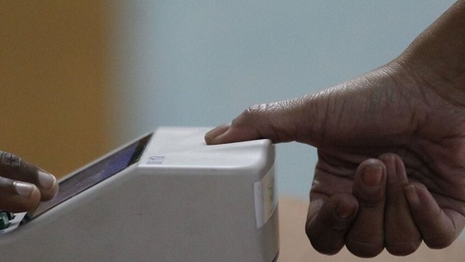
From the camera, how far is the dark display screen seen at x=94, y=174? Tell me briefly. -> Depth: 0.717 meters.
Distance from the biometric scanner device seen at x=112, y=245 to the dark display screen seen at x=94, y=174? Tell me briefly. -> Somewhere around 0.067 meters.
